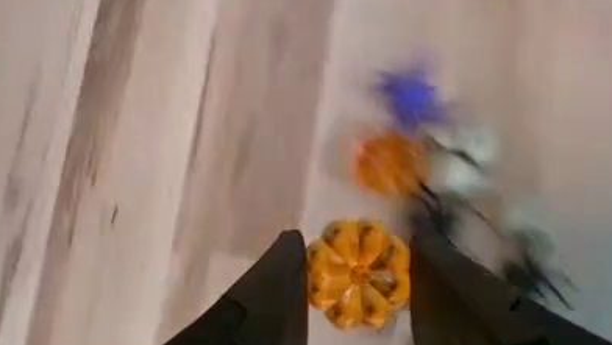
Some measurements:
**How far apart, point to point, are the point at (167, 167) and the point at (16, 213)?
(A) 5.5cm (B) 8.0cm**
(A) 5.5cm

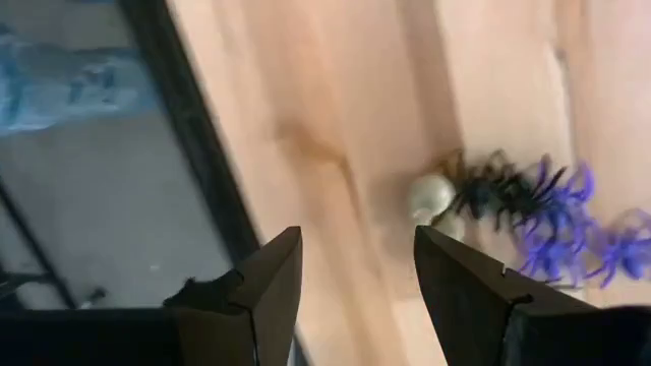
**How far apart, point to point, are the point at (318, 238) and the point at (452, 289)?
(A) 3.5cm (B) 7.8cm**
(B) 7.8cm

